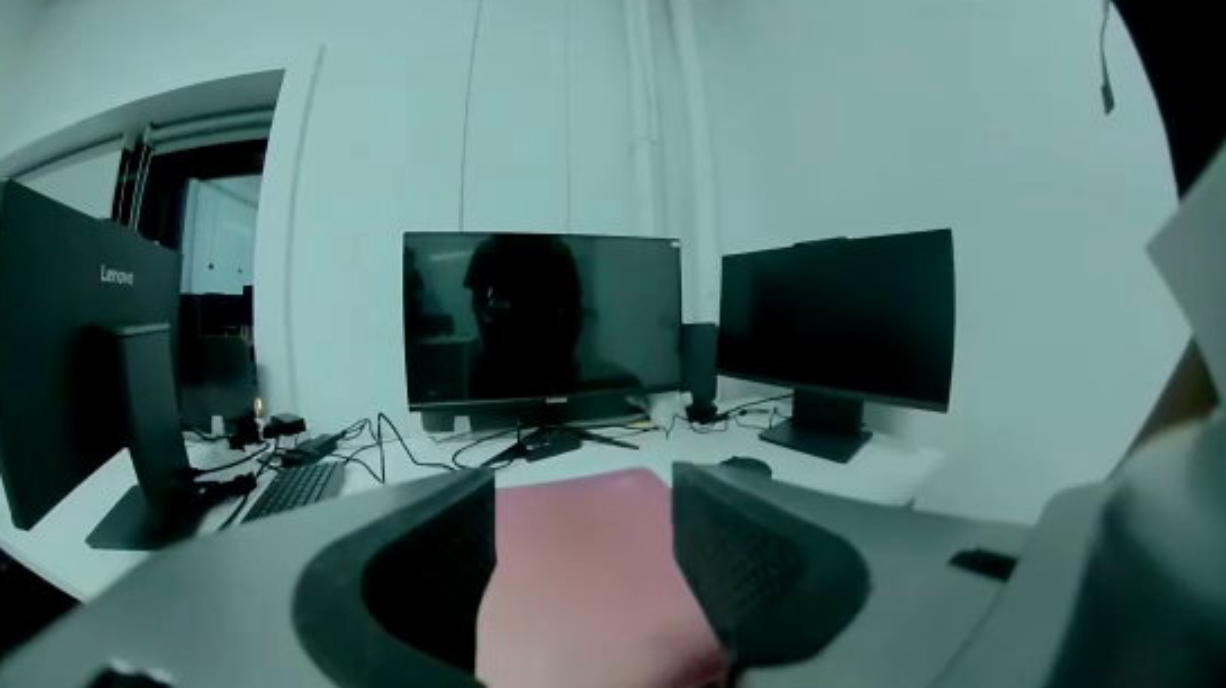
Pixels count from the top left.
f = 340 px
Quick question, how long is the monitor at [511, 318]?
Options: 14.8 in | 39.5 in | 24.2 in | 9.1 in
24.2 in
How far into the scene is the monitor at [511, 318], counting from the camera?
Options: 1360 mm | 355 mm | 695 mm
695 mm
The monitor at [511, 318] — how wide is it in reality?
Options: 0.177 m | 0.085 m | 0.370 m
0.370 m
